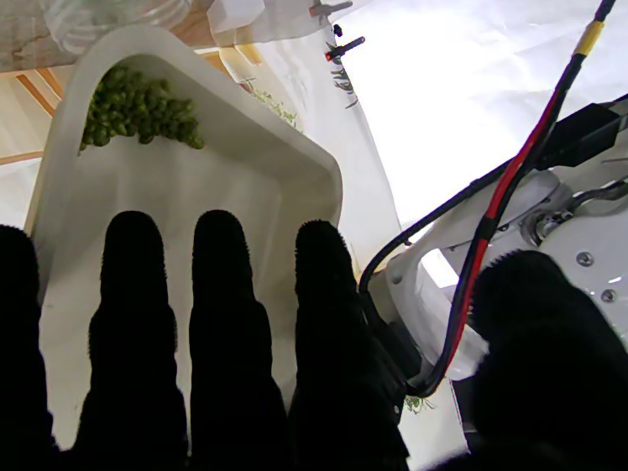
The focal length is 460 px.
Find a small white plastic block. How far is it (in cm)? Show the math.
Location: (238, 5)
Opposite edges: (207, 16), (263, 2)
Size in the image = √((263 − 207)² + (16 − 2)²) = 58 px
Actual size ≈ 7.7 cm
Depth = focal length × actual size ÷ size in the image = 460 × 7.7 ÷ 58 = 61.1 cm
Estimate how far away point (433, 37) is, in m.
1.60
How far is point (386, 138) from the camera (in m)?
1.74
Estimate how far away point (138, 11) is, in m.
0.14
